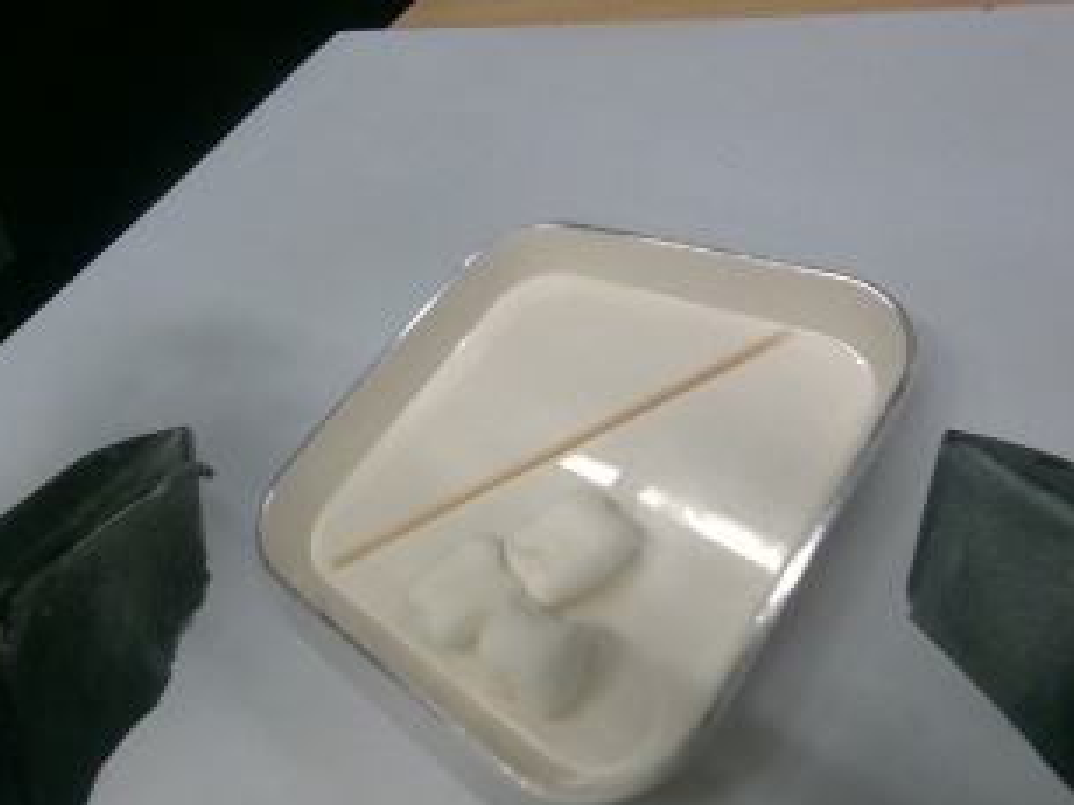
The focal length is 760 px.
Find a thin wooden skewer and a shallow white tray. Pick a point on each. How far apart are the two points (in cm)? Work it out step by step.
Thin wooden skewer: pixel (743, 355), depth ≈ 22.0 cm
Shallow white tray: pixel (666, 376), depth ≈ 22.7 cm
Offset in the image plane ≈ 2.1 cm
Depth offset = 22.7 - 22.0 = 0.7 cm
Total distance = √(offset in the image plane² + depth offset²) = √(2.1² + 0.7²) = 2.2 cm
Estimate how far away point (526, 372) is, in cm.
25.1
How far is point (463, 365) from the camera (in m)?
0.266
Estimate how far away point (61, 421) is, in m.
0.364
